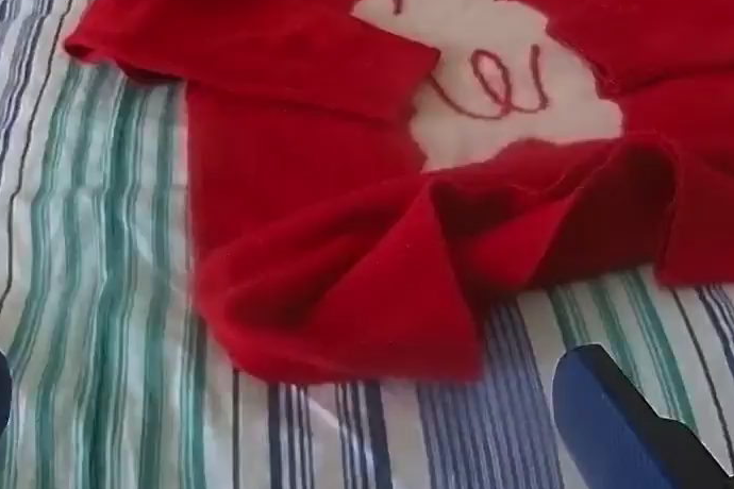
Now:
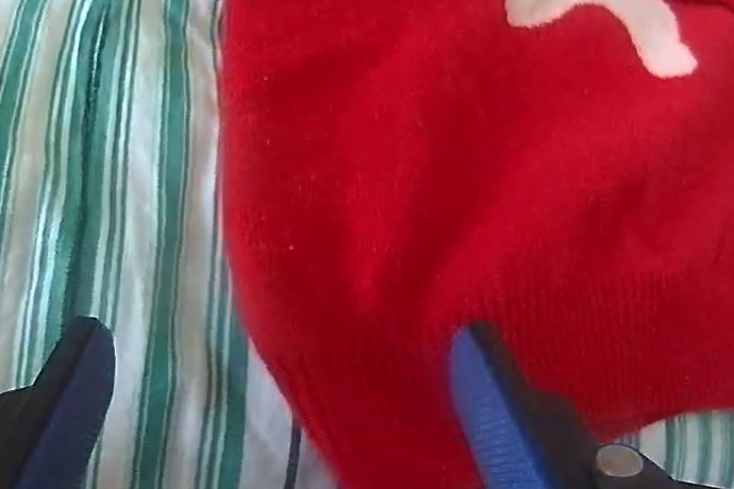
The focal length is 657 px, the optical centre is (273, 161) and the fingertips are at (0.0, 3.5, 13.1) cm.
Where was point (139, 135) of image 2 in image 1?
[133, 366]
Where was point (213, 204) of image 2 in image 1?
[181, 402]
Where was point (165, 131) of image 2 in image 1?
[150, 360]
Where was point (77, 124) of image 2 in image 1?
[97, 366]
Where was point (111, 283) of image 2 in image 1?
[115, 459]
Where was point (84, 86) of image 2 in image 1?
[101, 340]
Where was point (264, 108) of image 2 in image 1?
[216, 331]
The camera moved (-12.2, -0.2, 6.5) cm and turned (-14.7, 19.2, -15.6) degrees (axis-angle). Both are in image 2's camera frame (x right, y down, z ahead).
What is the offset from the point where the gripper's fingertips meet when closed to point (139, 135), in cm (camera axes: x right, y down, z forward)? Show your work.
In image 1: (133, 366)
Lens distortion: small
Without the rotation = (133, 366) rotated by (14.7, -19.2, 15.6) degrees = (-147, 127)
Shift in x = -147 - 139 = -286 px
Pixels from centre = -147 - 273 = -420 px
Depth = (focal length × move right - pixels from centre × move ahead) / shift = (657 × (-12.2) - (-420) × 6.5) / (-286) = (-8015.4 - (-2730)) / (-286) = -5285.4 / (-286) = 18.5 cm
Right of the camera = (x - centre x) × depth / focal length = (139 - 273) × 18.5 / 657 = -3.8 cm
Down from the camera = (y - centre y) × depth / focal length = (135 - 161) × 18.5 / 657 = -0.7 cm
From the fingertips = (right, down, depth) - fingertips = (-3.8, -0.7, 18.5) - (0.0, 3.5, 13.1) = (-3.8, -4.2, 5.4) cm
Between the fingers? no
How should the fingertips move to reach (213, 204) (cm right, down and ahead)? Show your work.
In image 1: (181, 402)
Lens distortion: small
Without the rotation = (181, 402) rotated by (14.7, -19.2, 15.6) degrees = (-95, 175)
Shift in x = -95 - 213 = -308 px
Pixels from centre = -95 - 273 = -368 px
Depth = (focal length × move right - pixels from centre × move ahead) / shift = (657 × (-12.2) - (-368) × 6.5) / (-308) = (-8015.4 - (-2392)) / (-308) = -5623.4 / (-308) = 18.3 cm
Right of the camera = (x - centre x) × depth / focal length = (213 - 273) × 18.3 / 657 = -1.7 cm
Down from the camera = (y - centre y) × depth / focal length = (204 - 161) × 18.3 / 657 = 1.2 cm
From the fingertips = (right, down, depth) - fingertips = (-1.7, 1.2, 18.3) - (0.0, 3.5, 13.1) = (-1.7, -2.3, 5.2) cm
Between the fingers? no
